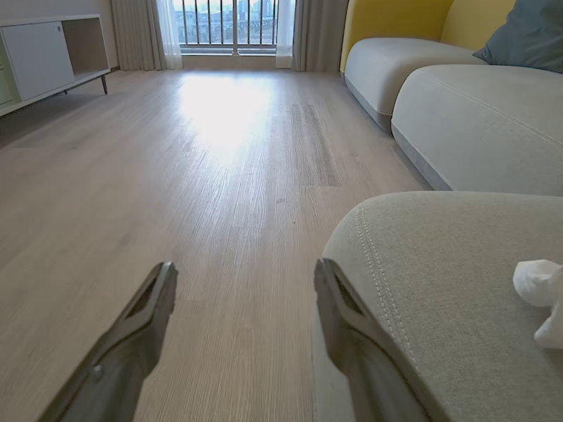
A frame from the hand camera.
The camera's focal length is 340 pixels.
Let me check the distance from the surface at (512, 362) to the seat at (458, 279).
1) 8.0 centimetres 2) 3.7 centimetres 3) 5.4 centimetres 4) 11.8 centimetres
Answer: 1
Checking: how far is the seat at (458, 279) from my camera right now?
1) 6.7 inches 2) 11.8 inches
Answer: 2
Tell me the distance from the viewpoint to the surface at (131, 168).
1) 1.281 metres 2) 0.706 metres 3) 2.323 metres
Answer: 1
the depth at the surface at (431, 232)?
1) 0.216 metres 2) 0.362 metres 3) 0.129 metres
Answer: 2
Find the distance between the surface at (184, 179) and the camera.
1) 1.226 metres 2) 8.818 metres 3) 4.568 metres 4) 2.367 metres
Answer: 1
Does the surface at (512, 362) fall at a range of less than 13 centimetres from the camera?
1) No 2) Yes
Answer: 1
